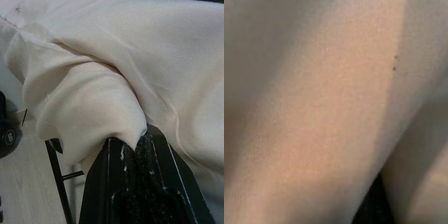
distance from camera to the spot at pixel 410,185: 7 cm
distance from camera to the spot at pixel 267,147: 7 cm
distance from camera to the spot at pixel 390,64: 7 cm
distance from camera to the spot at pixel 436,152: 7 cm
distance from camera to the spot at pixel 271,116: 7 cm
distance from camera to the spot at pixel 261,183: 7 cm
range the spot at pixel 436,152 to the spot at pixel 285,99: 4 cm
3D dist the spot at pixel 271,116 to the spot at pixel 410,185: 3 cm
